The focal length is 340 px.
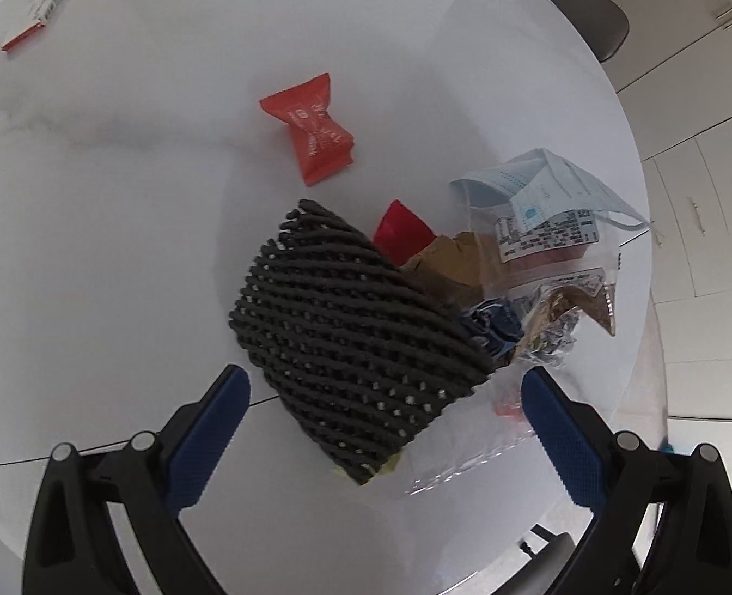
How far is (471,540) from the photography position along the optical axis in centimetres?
22.8

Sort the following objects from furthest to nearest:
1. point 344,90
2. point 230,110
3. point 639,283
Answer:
1. point 639,283
2. point 344,90
3. point 230,110

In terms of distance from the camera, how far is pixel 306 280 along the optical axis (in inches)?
6.20

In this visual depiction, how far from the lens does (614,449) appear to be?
2.33 inches

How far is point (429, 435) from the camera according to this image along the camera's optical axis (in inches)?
9.03

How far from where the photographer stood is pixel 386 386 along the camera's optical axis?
5.22 inches

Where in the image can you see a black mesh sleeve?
(348, 340)

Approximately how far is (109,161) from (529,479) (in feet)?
1.46

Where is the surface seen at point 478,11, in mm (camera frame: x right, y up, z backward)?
(150, 395, -317)

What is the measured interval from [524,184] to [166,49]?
32.8 cm

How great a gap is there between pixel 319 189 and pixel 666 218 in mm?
1908

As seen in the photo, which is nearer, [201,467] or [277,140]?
[201,467]

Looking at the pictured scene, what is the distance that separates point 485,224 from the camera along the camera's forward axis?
7.64 inches

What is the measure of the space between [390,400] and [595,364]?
277mm

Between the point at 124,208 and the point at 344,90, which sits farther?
the point at 344,90

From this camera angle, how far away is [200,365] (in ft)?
0.63

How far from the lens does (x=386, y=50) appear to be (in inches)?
10.30

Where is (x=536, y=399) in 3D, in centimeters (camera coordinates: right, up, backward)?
(5.6, -3.4, -9.7)
